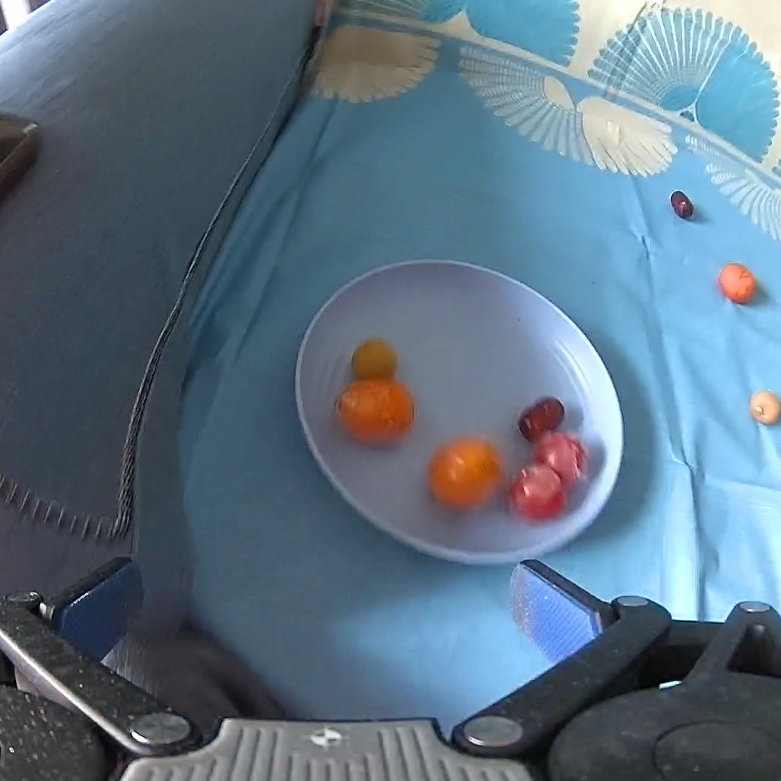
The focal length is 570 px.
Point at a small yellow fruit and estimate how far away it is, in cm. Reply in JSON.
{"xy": [373, 357], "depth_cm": 32.2}
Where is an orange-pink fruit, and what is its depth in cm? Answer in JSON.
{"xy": [736, 282], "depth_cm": 40.3}
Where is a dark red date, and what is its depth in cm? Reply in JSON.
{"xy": [541, 417], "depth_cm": 31.5}
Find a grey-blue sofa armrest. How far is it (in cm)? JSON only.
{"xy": [80, 223], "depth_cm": 21.4}
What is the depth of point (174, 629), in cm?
24.1
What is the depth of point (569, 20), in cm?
46.4
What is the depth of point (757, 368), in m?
0.38
